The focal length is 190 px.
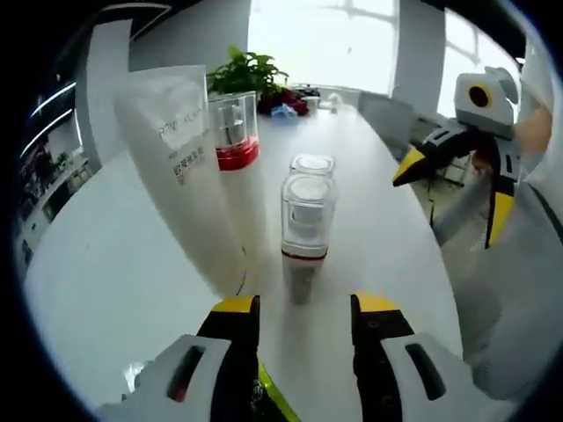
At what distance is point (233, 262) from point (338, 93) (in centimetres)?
211.7

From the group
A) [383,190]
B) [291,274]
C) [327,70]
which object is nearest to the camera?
[291,274]

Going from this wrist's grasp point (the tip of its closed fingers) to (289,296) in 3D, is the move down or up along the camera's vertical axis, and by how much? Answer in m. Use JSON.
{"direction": "down", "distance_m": 0.028}

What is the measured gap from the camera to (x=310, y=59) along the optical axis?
150.2 centimetres

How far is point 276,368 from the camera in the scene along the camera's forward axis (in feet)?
0.380

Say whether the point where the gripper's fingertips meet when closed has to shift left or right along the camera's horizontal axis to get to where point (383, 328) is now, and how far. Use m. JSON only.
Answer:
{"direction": "right", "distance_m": 0.041}

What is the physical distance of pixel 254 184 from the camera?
13.2 cm

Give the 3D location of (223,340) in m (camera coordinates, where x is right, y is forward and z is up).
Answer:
(-0.032, 0.061, -0.052)

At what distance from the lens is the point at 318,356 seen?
0.126 meters

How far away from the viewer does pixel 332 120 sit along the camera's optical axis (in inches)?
29.64

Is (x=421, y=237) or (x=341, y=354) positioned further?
(x=421, y=237)

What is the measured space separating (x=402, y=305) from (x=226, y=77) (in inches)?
38.07

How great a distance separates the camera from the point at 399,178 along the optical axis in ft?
0.545

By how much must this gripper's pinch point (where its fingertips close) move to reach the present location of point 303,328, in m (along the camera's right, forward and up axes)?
(0.007, 0.022, -0.050)

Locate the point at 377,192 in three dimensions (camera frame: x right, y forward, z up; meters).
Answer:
(0.141, 0.314, 0.043)

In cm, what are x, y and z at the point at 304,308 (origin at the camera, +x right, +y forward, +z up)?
(0.5, 16.2, -8.7)

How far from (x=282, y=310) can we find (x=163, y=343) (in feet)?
0.430

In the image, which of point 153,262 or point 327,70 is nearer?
point 153,262

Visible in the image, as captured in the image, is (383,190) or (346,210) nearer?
(346,210)

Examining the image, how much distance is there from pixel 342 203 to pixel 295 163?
0.183 meters

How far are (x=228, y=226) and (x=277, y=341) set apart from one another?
0.108 metres

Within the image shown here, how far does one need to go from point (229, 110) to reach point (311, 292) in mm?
172

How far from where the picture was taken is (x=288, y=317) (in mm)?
154

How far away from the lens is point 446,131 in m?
0.149

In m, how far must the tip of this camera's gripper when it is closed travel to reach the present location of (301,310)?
0.052

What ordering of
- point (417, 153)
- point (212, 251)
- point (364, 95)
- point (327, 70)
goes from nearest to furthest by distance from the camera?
1. point (212, 251)
2. point (417, 153)
3. point (364, 95)
4. point (327, 70)

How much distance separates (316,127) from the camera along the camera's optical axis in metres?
0.629
